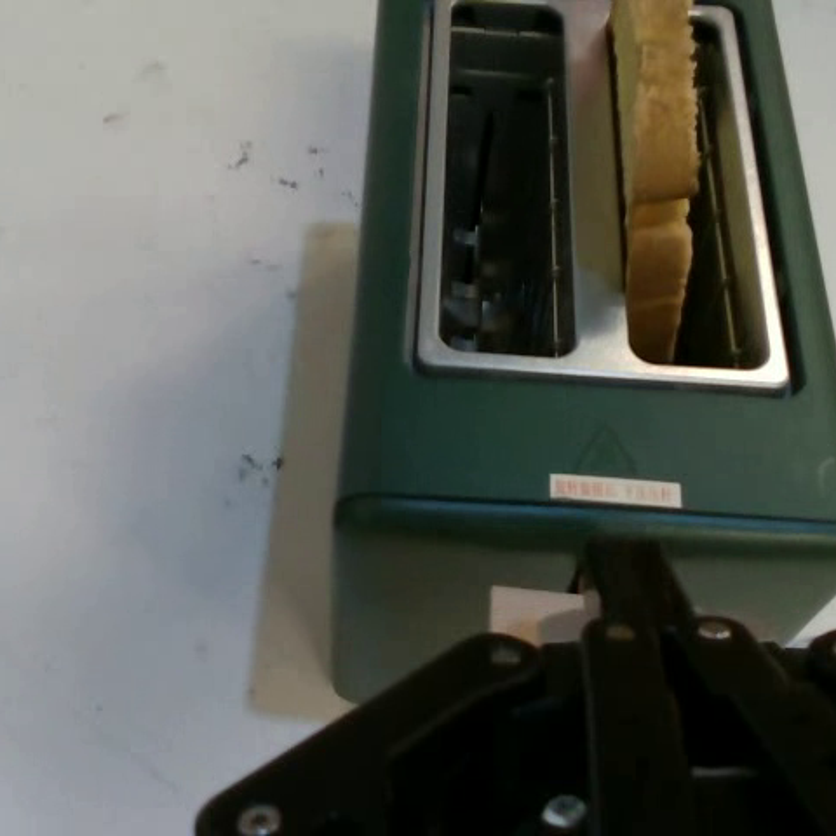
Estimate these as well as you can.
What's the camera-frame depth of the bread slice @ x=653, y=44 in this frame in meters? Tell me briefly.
The depth at the bread slice @ x=653, y=44 is 0.246 meters.
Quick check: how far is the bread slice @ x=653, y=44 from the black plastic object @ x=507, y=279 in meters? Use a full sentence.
The estimated distance from the black plastic object @ x=507, y=279 to the bread slice @ x=653, y=44 is 0.140 meters.
